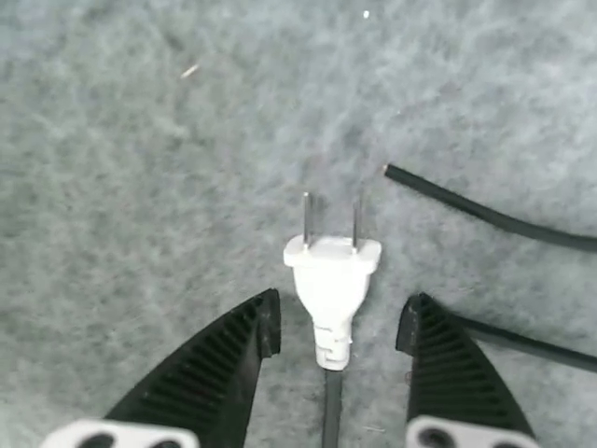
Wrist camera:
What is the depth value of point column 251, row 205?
11.8 centimeters
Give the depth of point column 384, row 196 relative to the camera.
11.2 centimeters
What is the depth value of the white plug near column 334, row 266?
11.4 centimeters
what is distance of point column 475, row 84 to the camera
9.9 centimeters
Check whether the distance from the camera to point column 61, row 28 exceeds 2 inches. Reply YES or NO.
YES
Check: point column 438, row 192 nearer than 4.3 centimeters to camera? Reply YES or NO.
NO
